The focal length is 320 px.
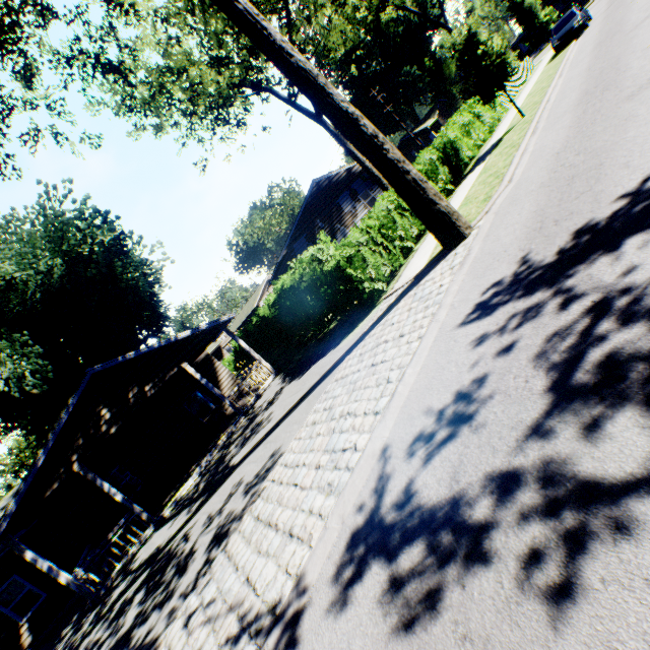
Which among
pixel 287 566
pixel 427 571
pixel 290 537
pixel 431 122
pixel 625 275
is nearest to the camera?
pixel 427 571

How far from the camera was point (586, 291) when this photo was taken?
3.74 m

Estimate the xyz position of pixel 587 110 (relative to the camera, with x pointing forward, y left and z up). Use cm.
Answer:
(872, -704, 576)

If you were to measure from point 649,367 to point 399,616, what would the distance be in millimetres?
2857

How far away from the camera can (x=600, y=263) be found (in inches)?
154

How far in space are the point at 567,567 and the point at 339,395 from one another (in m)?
5.38

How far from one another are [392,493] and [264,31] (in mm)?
9850

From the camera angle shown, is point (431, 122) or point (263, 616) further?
point (431, 122)

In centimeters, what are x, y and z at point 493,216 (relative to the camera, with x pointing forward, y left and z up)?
(824, -426, 274)

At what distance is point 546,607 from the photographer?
2.01 meters

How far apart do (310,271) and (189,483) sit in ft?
31.5

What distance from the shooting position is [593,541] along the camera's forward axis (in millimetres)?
2068

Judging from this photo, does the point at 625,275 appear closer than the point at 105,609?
Yes

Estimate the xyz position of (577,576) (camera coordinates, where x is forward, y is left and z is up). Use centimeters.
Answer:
(201, -156, -155)

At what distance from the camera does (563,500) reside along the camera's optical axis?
2373 millimetres

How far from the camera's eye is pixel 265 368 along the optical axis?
1648 cm

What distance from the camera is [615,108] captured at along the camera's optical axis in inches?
284

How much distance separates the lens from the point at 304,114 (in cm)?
2233

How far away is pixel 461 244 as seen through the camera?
8547 millimetres

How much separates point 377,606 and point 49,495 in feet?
43.3

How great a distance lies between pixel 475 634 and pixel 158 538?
11.8 metres

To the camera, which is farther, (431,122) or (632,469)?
(431,122)

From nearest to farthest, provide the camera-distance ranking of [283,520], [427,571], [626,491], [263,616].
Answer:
[626,491] < [427,571] < [263,616] < [283,520]
